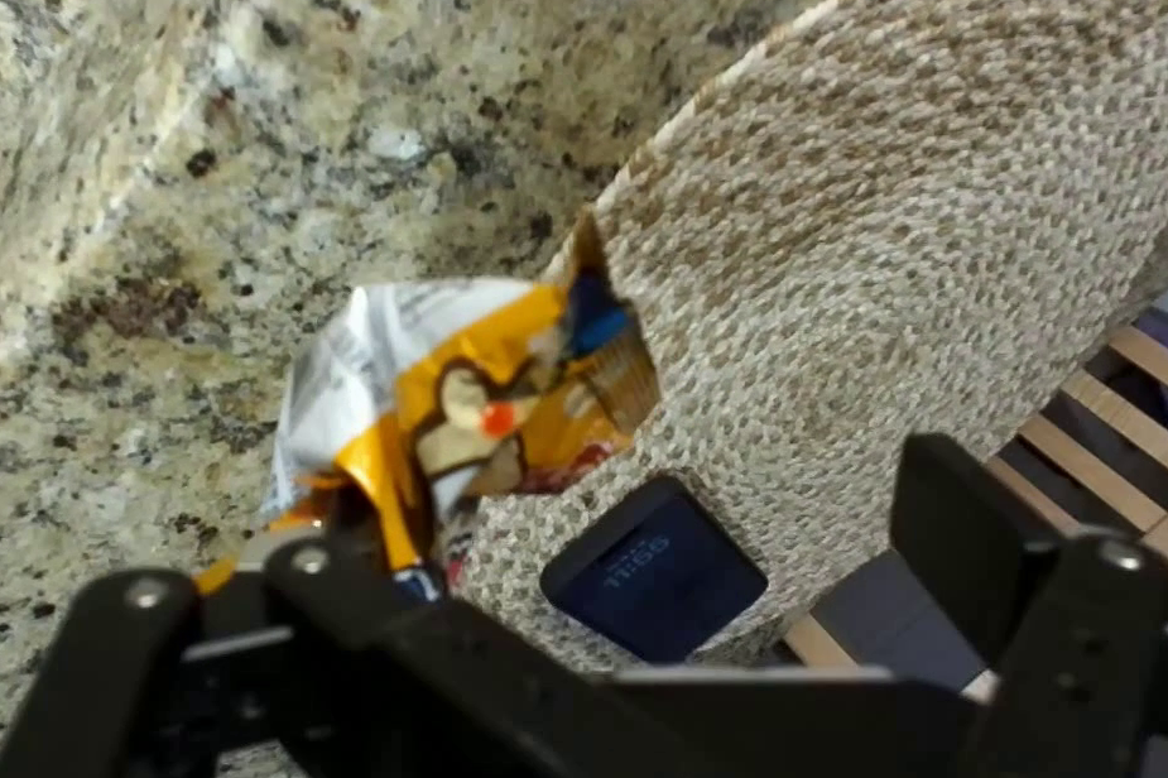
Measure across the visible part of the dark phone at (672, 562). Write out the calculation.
Actual size ≈ 7.4 cm
Opposite edges: (594, 632), (718, 523)
Size in pixels = sqrt((718 - 594)^2 + (632 - 523)^2) = 165 px
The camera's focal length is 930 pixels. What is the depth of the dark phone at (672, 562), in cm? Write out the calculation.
Depth = focal length * actual size / size in pixels = 930 * 7.4 / 165 = 41.7 cm
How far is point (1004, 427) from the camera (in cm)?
50.7
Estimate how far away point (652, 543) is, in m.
0.39
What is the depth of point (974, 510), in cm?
13.6
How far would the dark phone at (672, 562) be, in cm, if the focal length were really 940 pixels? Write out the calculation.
Depth = focal length * actual size / size in pixels = 940 * 7.4 / 165 = 42.2 cm
